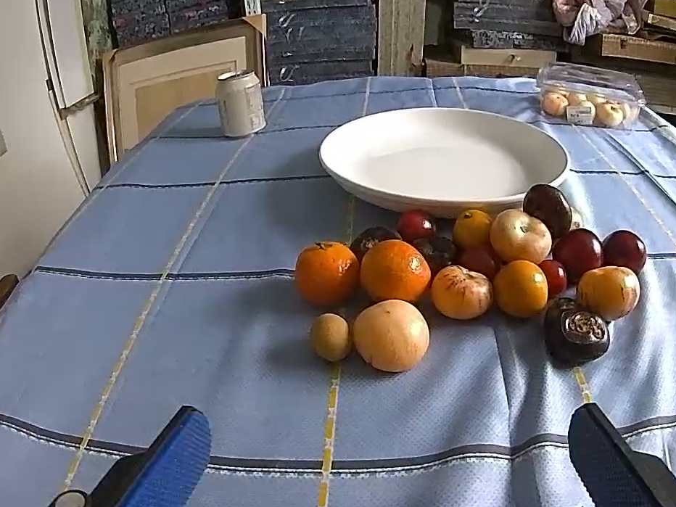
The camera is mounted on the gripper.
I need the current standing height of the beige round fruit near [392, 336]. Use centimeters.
roughly 2.9 cm
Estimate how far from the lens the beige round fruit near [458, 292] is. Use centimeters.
roughly 28.2 cm
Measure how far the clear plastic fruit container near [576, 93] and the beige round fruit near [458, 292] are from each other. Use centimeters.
roughly 52.6 cm
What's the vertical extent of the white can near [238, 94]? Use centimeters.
roughly 8.9 cm
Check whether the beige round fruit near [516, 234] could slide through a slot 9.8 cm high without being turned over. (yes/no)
yes
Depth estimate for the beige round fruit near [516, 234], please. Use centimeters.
roughly 30.4 cm
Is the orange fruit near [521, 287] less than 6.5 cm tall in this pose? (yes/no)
yes
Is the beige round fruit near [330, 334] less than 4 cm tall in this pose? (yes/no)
yes
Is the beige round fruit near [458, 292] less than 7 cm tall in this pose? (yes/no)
yes
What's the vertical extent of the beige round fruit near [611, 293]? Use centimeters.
roughly 3.8 cm
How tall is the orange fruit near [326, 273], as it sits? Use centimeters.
roughly 3.7 cm
